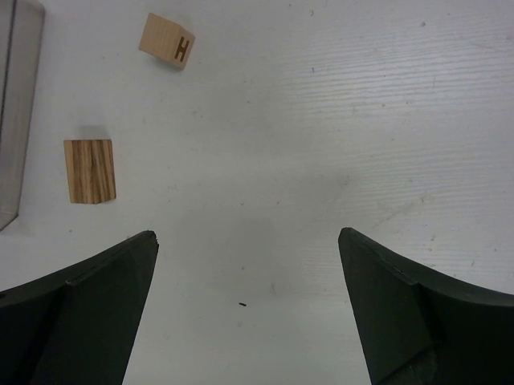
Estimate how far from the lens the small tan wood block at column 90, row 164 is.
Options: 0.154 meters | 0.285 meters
0.285 meters
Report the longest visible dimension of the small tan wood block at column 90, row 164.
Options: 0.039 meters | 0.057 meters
0.057 meters
